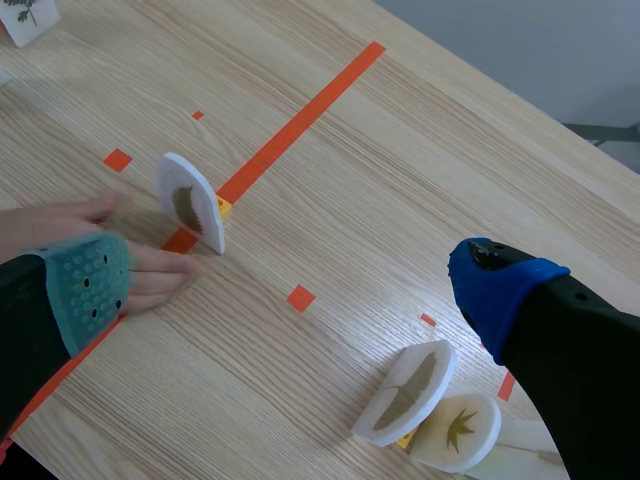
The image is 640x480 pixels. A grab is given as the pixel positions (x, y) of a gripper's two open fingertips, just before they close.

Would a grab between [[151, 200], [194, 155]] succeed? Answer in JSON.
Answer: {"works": true}

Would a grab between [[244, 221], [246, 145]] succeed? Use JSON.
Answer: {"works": false, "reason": "misses"}

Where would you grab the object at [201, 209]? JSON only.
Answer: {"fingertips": [[144, 158], [234, 221]]}

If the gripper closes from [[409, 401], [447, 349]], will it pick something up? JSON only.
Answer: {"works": false, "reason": "too_narrow"}

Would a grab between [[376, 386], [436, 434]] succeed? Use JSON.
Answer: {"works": true}

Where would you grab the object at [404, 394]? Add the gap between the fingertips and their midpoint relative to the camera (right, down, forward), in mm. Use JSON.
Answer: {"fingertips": [[393, 360], [456, 400]], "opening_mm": 52, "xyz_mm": [70, 100, 274]}

